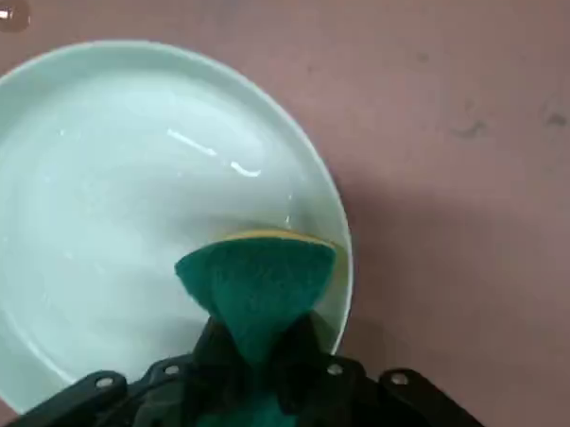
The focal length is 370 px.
Question: I need to know which is nearer the camera, the surface at 323,389 or the sponge at 260,278. Reply in plain English.
Answer: Of the sponge at 260,278 and the surface at 323,389, the one nearer the lens is the surface at 323,389.

Question: how far is the sponge at 260,278 from the surface at 358,388 in real life
Measure in cm. Round it. Reply in plain English.
Answer: The actual distance between the surface at 358,388 and the sponge at 260,278 is close to 5 centimetres.

Question: Which is farther out, the surface at 76,418 or the surface at 346,95? Reply in plain English.
Answer: Ranking the surface at 76,418 and the surface at 346,95 by depth, the farther comes out as the surface at 346,95.

